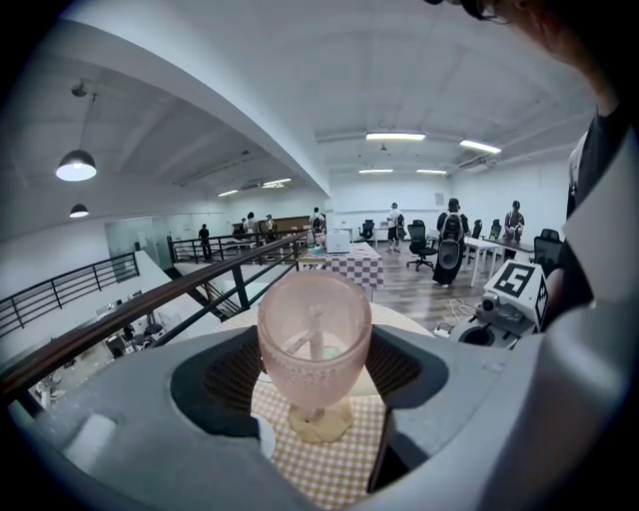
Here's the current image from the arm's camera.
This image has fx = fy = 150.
[request] How far is point column 453, row 283 from me, looking through this camera in centimeters? Round it. Tell me briefly.
[reply] Estimated at 234 cm.
[request] How far away from the viewer does point column 363, row 140 sit in centimeters? Round it. Tell me briefly.
[reply] Depth: 377 cm.
[request] Is point column 343, row 176 in front of point column 227, row 172, as seen from the camera? (yes/no)
[reply] No.
[request] What's the straight distance from point column 227, row 172 over to point column 248, row 202 in centimeters? Round it. Tell me briefly.
[reply] They're about 150 cm apart.
[request] What's the camera's distance to point column 386, row 283 in centimeters? Round it. Tell me briefly.
[reply] About 276 cm from the camera.
[request] Tell me the distance from the viewpoint to point column 254, row 206. Answer in centimeters. Round it. Tell me briefly.
[reply] It's 594 cm away.
